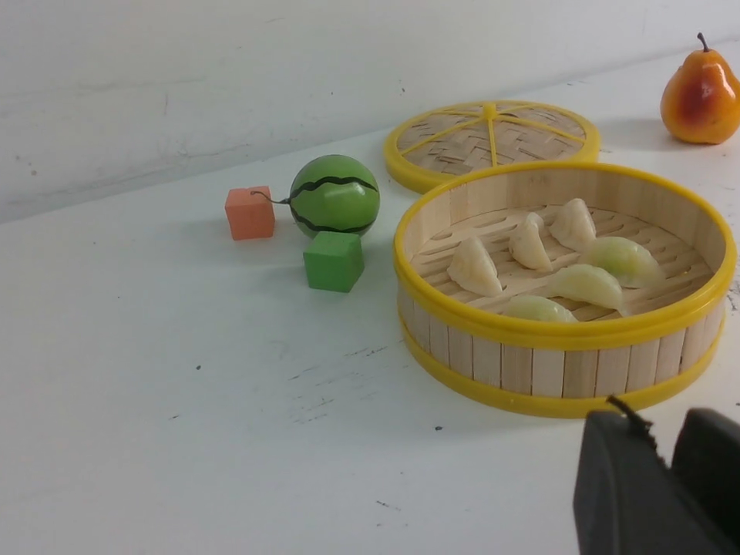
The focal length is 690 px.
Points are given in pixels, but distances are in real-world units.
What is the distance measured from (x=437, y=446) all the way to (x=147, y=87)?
0.504 metres

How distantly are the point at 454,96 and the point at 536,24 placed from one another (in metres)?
0.133

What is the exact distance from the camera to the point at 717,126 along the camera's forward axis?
67.0 centimetres

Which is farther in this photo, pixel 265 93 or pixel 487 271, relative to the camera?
pixel 265 93

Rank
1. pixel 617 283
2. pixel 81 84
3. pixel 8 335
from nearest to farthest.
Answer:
pixel 617 283, pixel 8 335, pixel 81 84

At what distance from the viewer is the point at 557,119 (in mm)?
729

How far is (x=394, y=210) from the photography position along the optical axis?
65.6cm

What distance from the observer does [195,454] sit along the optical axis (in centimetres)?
41.9

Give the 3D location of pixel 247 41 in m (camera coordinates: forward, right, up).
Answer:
(0.733, -0.127, 0.246)

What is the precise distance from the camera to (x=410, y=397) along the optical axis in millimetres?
441

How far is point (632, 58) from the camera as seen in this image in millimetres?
943

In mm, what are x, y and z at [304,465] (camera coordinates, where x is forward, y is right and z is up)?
(403, -38, -109)

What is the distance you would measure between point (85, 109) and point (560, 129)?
477 millimetres

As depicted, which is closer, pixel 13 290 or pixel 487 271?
pixel 487 271

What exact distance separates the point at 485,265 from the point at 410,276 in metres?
0.064

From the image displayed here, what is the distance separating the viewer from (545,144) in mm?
680

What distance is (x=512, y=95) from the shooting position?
89.0cm

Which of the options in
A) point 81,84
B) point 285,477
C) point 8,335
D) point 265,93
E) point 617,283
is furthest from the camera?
point 265,93

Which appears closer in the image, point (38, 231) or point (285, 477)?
point (285, 477)

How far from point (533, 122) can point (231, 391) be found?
1.408 feet

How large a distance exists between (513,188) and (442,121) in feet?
0.703

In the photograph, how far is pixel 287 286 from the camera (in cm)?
56.3

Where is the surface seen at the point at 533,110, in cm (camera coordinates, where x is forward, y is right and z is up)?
(74.9, 17.5, 17.9)
